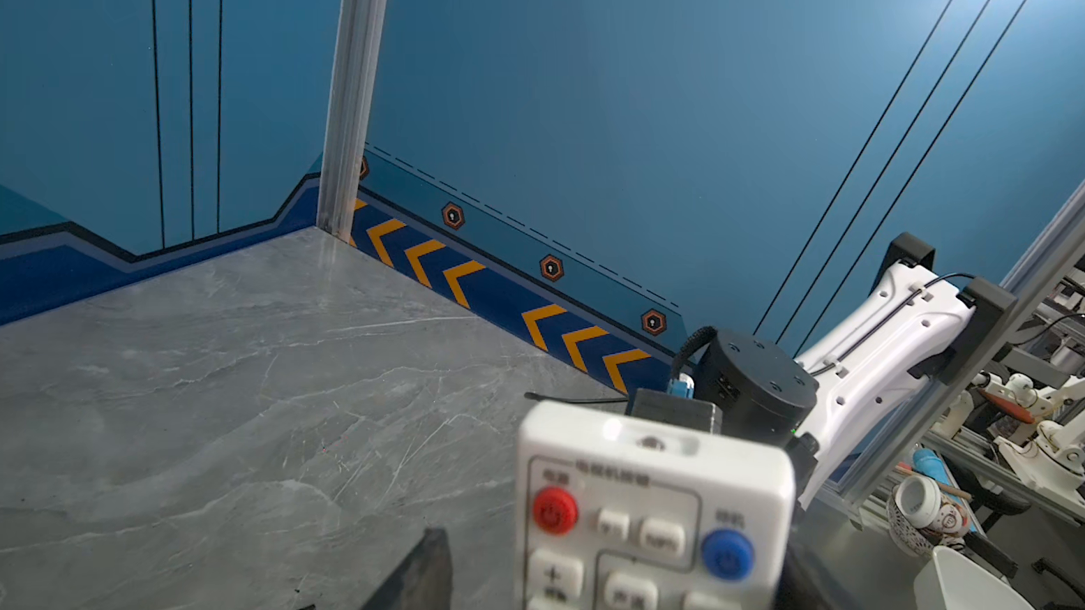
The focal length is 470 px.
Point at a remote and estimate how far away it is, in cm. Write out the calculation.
Position in the image: (654, 510)
Edge pixels: (515, 556), (781, 564)
Size in the image = sqrt((781 - 515)^2 + (564 - 556)^2) = 266 px
Real size: about 4.8 cm
Distance = focal length * real size / size in the image = 470 * 4.8 / 266 = 8.5 cm
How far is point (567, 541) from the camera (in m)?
0.086
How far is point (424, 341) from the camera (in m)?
0.695
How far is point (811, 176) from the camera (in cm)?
65.8
